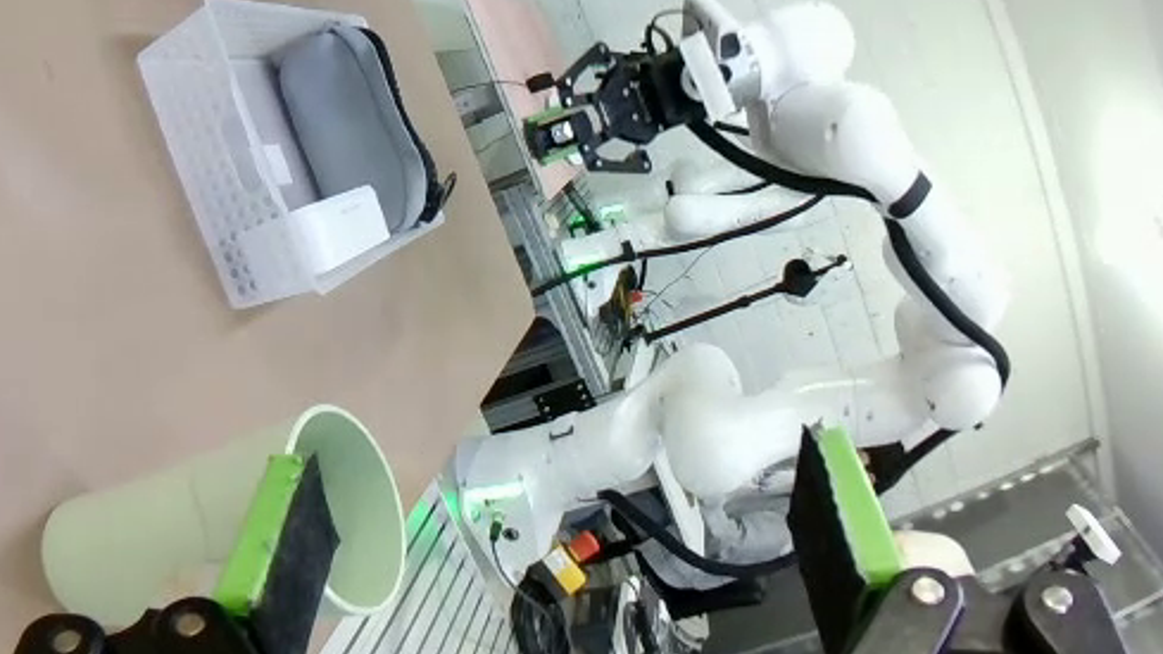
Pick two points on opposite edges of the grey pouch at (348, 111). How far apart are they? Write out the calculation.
True size: about 18.9 cm
Opposite edges: (309, 35), (408, 228)
Size in the image = sqrt((408 - 309)^2 + (228 - 35)^2) = 217 px
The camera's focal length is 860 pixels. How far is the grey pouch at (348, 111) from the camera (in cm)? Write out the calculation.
Depth = focal length * true size / size in the image = 860 * 18.9 / 217 = 74.9 cm
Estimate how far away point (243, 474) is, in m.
0.32
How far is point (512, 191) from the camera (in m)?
2.13
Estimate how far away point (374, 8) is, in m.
1.06
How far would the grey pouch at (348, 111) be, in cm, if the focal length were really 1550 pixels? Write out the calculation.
Depth = focal length * true size / size in the image = 1550 * 18.9 / 217 = 135.0 cm
